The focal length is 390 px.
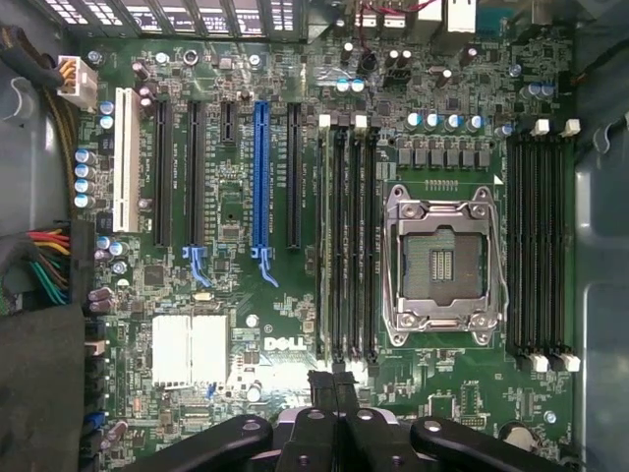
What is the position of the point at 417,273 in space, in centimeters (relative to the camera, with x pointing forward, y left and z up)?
(24.9, -6.7, -2.1)

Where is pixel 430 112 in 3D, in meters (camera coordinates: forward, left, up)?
(0.254, -0.077, 0.084)

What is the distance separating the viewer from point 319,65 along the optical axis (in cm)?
25.1

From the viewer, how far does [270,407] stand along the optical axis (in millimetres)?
246

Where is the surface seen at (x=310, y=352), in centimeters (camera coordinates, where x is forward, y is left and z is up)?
(24.8, 0.2, -7.2)

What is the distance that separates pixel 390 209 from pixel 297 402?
0.14 m

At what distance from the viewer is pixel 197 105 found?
0.24m

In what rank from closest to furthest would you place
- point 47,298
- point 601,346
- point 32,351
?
point 32,351
point 47,298
point 601,346

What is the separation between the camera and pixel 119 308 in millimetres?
243

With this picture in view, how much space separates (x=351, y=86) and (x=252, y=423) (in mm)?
211

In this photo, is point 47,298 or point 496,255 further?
point 496,255

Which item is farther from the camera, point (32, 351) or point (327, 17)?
point (327, 17)

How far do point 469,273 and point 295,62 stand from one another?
0.584 feet

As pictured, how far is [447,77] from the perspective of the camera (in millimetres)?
243

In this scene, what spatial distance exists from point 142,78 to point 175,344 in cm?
16.9

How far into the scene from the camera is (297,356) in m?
0.25

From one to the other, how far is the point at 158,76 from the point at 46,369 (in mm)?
181

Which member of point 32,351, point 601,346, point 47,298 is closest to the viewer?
point 32,351

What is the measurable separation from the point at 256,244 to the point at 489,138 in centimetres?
16.9

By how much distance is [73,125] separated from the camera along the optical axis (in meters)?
0.24

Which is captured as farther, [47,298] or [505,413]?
[505,413]

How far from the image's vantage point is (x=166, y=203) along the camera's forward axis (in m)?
0.24

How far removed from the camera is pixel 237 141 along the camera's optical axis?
247 mm
